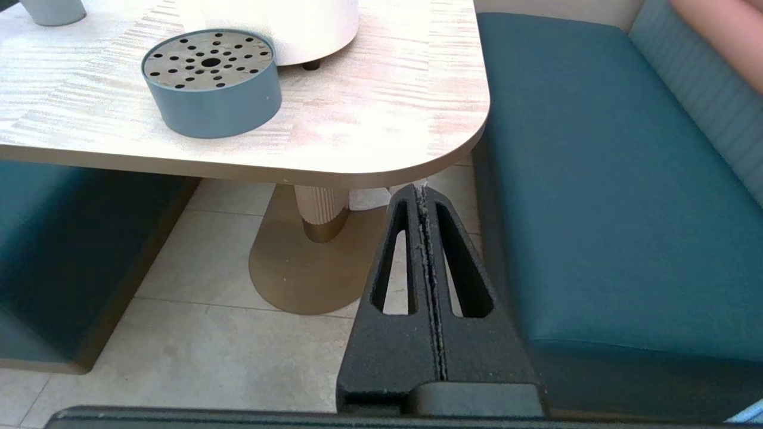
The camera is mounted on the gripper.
The drip tray at pixel (211, 80) is at a depth of 34.1cm.
For the drip tray at pixel (211, 80), the width is 11.2cm.
